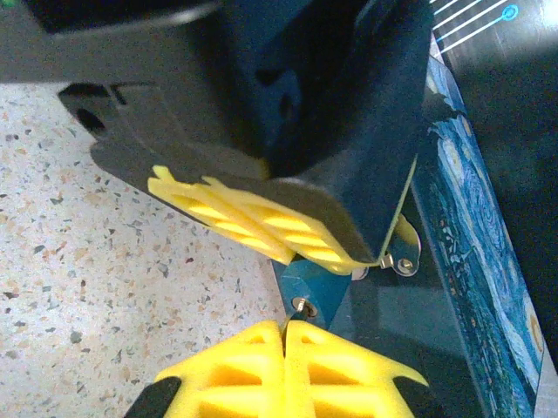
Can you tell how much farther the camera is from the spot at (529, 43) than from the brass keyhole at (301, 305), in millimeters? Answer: around 330 millimetres
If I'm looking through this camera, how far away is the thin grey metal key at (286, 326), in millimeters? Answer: around 87 millimetres
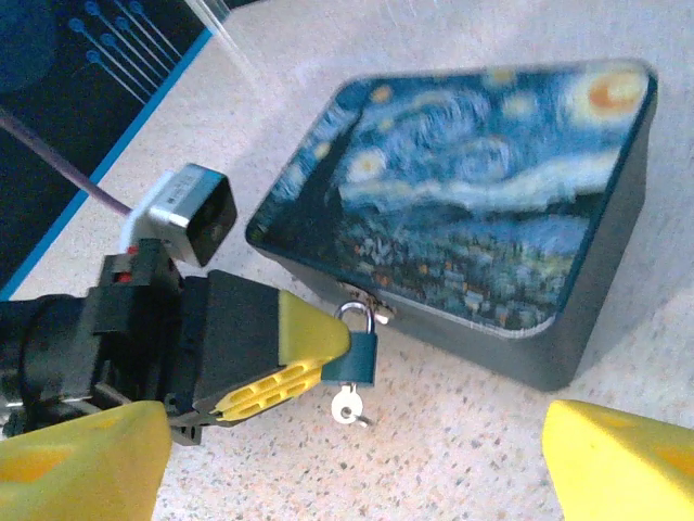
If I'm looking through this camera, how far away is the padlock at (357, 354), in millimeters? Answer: around 195 millimetres
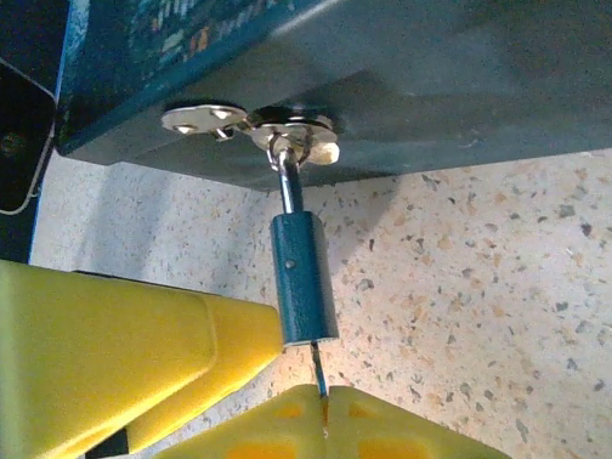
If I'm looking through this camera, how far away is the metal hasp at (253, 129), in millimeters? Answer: around 91 millimetres
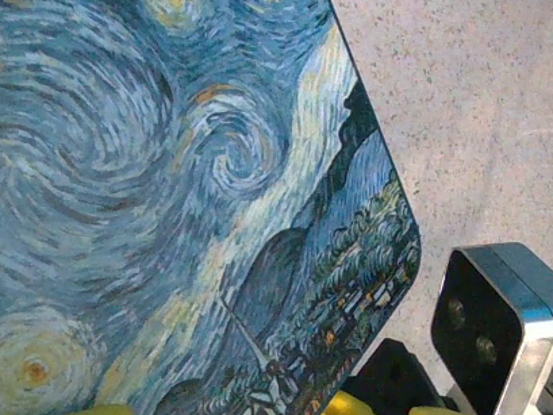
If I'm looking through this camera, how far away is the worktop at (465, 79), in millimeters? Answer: around 355 millimetres
